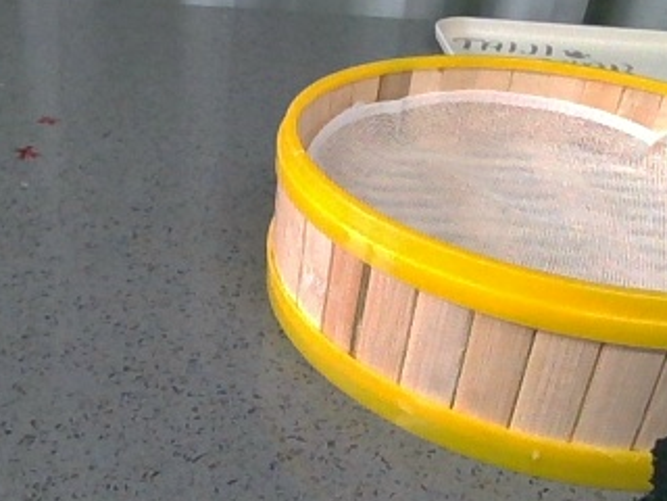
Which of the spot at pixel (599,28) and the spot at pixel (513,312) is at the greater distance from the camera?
The spot at pixel (599,28).
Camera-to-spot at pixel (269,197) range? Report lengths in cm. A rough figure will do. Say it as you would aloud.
Forty-one centimetres.
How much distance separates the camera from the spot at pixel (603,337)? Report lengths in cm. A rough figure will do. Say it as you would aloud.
Twenty-three centimetres.
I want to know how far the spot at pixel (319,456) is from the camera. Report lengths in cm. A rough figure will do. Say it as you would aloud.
Twenty-five centimetres.
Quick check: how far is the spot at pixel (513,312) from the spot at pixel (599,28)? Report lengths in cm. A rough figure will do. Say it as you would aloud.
Fifty-seven centimetres.
